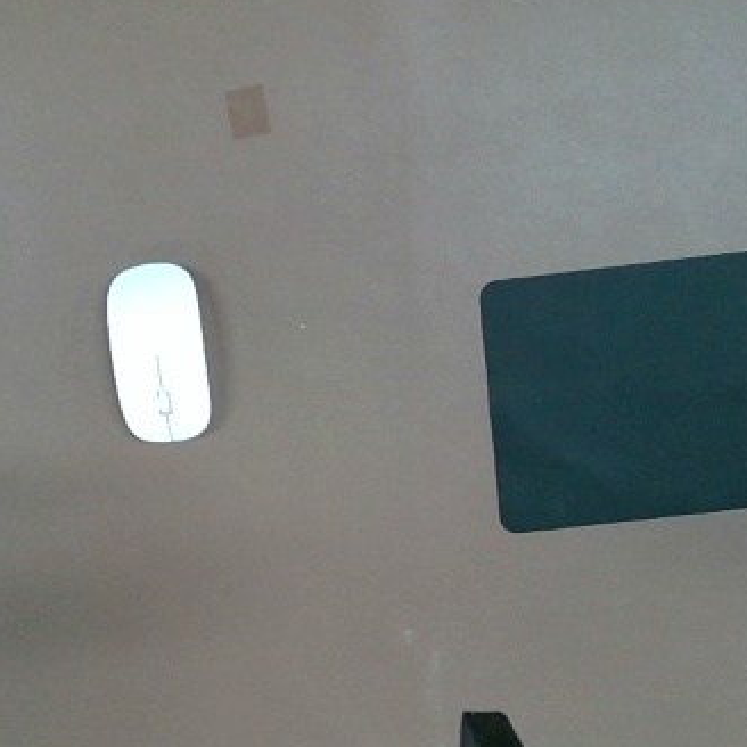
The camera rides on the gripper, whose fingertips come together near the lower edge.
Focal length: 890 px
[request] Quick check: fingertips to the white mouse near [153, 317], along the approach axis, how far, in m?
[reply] 0.397 m ahead.
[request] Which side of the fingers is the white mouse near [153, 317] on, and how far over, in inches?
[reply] Close to 2.2 in left.
